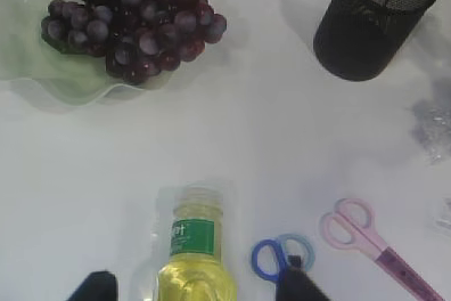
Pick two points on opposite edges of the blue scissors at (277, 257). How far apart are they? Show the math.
Actual size ≈ 5.5 cm
Edge pixels: (252, 267), (311, 245)
Size in pixels = √((311 - 252)² + (267 - 245)²) = 63 px
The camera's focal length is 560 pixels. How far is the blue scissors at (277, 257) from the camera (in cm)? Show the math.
Distance = focal length × actual size / size in pixels = 560 × 5.5 / 63 = 48.9 cm
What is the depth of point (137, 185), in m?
0.49
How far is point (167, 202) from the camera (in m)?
0.49
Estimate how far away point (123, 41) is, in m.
0.49
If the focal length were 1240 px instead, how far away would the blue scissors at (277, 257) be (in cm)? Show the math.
Distance = focal length × actual size / size in pixels = 1240 × 5.5 / 63 = 108.3 cm
